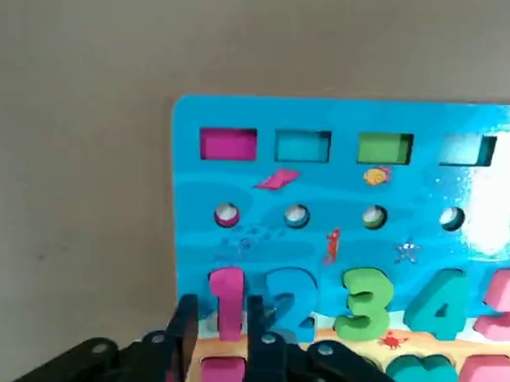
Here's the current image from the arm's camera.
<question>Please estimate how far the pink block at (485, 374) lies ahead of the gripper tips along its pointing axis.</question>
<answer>About 23 millimeters.</answer>
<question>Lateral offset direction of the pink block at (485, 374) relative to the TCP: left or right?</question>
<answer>Hmm, right.</answer>
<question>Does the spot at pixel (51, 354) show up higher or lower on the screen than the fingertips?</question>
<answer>In the image, the spot at pixel (51, 354) appears lower than the fingertips.</answer>
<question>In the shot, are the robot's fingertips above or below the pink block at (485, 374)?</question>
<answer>The robot's fingertips appear above the pink block at (485, 374) in the shot.</answer>
